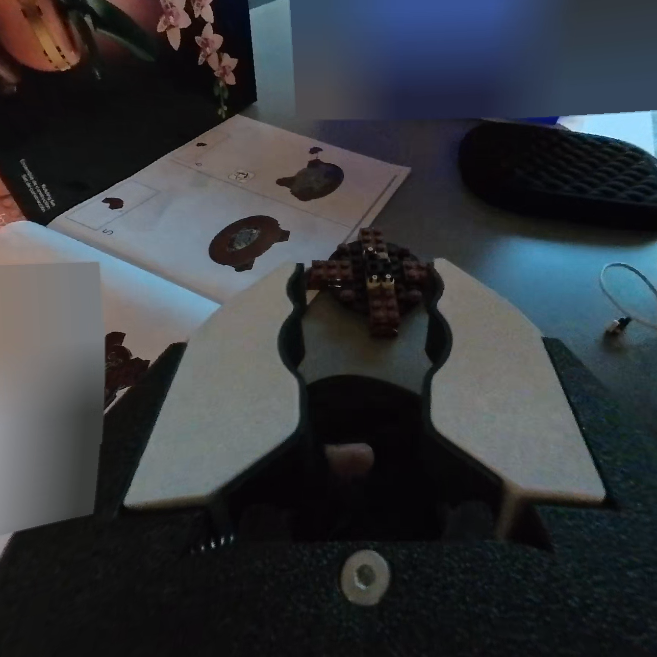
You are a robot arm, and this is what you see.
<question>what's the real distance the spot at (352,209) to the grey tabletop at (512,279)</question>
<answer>125 mm.</answer>
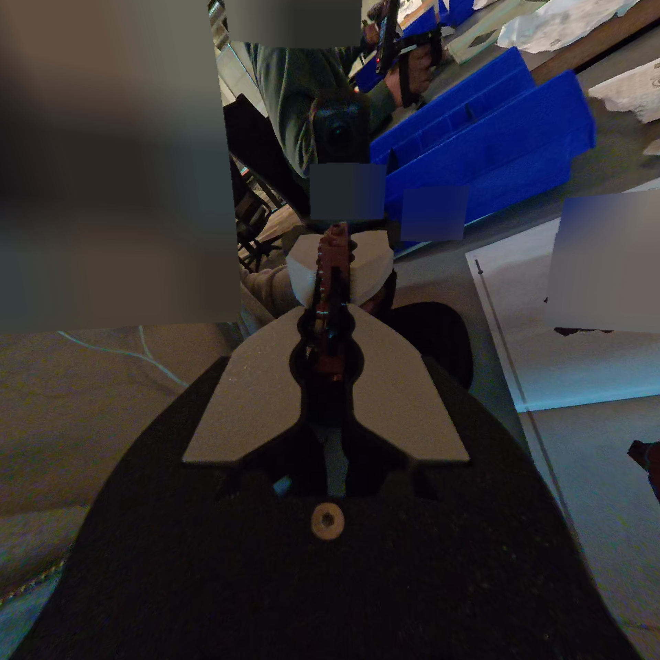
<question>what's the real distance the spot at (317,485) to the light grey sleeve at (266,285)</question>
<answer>229 mm.</answer>
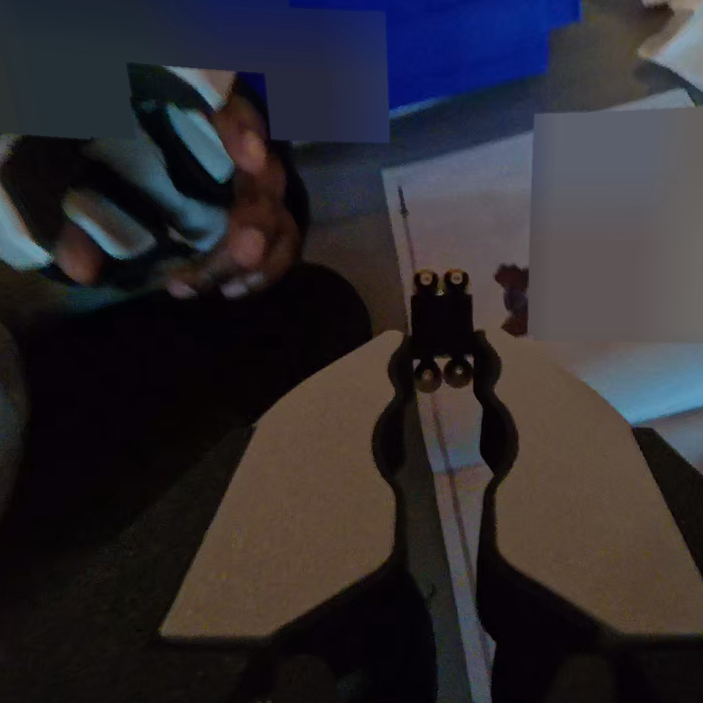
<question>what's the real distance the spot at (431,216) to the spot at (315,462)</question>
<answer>233 mm.</answer>
